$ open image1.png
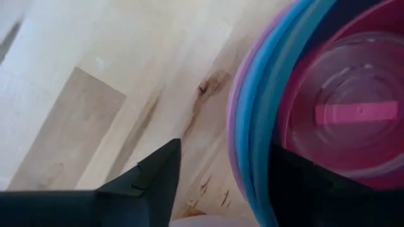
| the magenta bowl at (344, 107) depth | 138 mm |
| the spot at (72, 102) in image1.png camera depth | 158 mm |
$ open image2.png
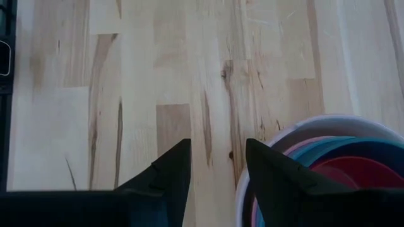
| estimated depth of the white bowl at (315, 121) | 185 mm |
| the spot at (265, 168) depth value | 82 mm |
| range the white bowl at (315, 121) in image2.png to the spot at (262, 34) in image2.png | 156 mm |
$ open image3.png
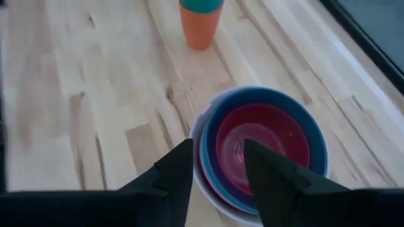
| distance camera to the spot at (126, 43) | 472 mm |
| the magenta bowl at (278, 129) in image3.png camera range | 297 mm |
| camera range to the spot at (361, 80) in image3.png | 434 mm |
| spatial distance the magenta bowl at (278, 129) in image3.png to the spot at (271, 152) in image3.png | 226 mm |
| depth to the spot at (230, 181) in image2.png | 261 mm |
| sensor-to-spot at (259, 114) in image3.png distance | 296 mm |
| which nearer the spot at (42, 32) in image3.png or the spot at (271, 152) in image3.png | the spot at (271, 152) in image3.png |
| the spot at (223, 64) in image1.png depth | 166 mm |
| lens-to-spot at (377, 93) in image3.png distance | 421 mm |
